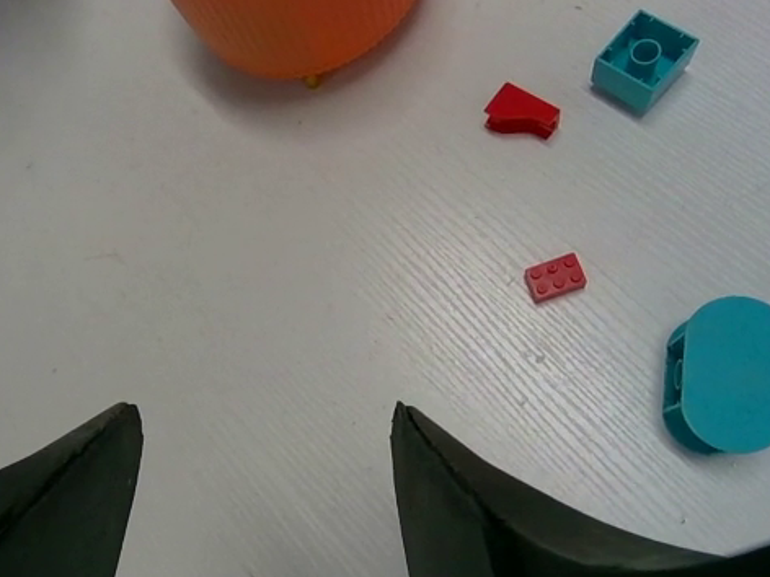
Query: What's the forward offset of the square cyan lego near (x=648, y=54) from the fingertips along the tool axis?
Result: 0.22 meters.
Query: How deep is the small red lego near (x=555, y=277) relative to the fingertips, in the gripper's pointing direction?
Result: Looks like 0.14 meters.
Query: Which side would I find the small red lego near (x=555, y=277) on relative to my fingers, left or right?
Result: Pretty sure it's right.
Query: lateral delta fingertips to the square cyan lego near (x=648, y=54)
Result: 0.18 meters right or so.
